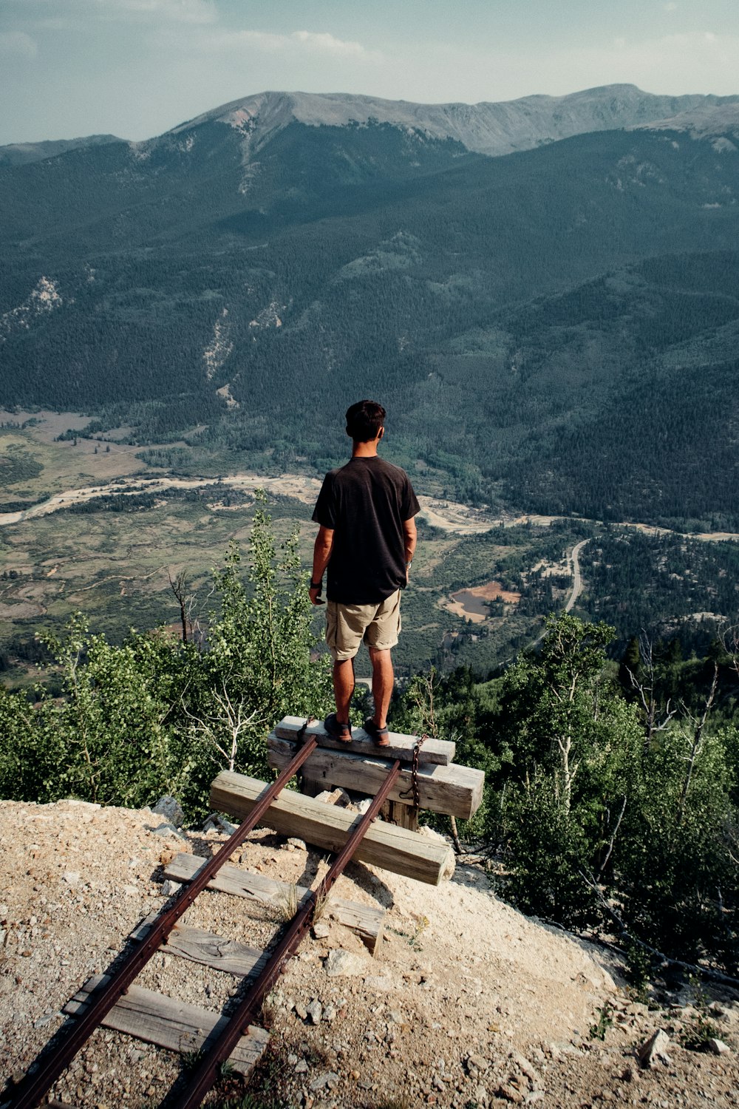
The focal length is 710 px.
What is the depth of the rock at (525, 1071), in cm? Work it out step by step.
Opposite edges: (513, 1050), (541, 1089)
Real span ≈ 38.5 cm
Apparent span = √((541 - 513)² + (1089 - 1050)²) = 48 px
Distance from the camera = focal length · real span / apparent span = 710 · 38.5 / 48 = 569.5 cm
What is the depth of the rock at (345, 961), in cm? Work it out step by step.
Opposite edges: (323, 962), (366, 962)
Real span ≈ 37.5 cm
Apparent span = 366 - 323 = 43 px
Distance from the camera = focal length · real span / apparent span = 710 · 37.5 / 43 = 619.2 cm
